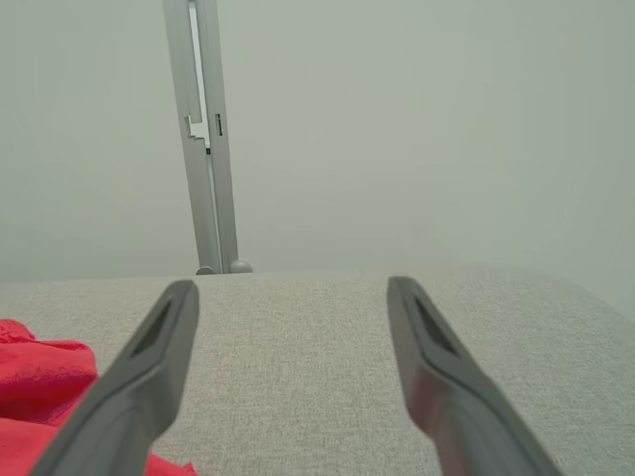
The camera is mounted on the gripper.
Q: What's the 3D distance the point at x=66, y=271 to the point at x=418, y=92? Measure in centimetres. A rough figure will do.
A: Approximately 69 cm
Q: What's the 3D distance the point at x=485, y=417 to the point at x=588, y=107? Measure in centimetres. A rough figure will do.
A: Approximately 88 cm
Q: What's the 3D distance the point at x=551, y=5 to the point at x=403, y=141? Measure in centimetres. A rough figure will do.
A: Approximately 29 cm
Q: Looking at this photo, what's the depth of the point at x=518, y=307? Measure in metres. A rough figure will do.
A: Approximately 0.46 m
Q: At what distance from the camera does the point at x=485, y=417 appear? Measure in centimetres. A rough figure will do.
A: Approximately 7 cm
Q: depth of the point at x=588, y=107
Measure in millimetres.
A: Approximately 814 mm
